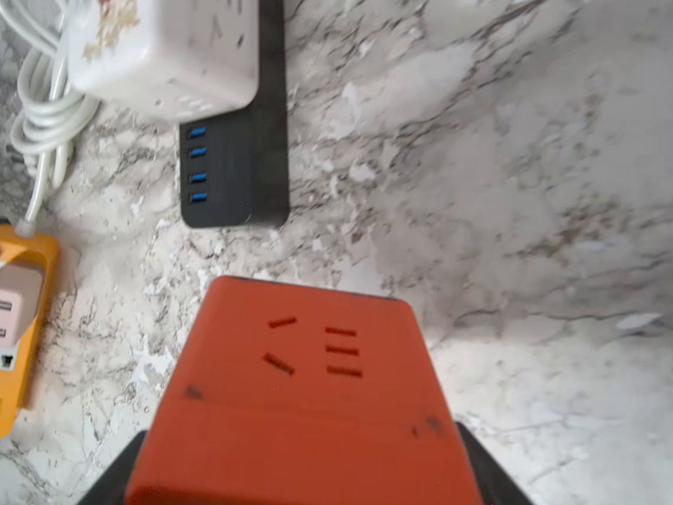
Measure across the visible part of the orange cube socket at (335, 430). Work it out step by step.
Actual size ≈ 5.7 cm
Edge pixels: (150, 430), (457, 430)
Size in the image = 457 - 150 = 307 px
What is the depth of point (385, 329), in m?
0.10
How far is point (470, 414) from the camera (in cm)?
16.4
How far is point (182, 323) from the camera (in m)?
0.25
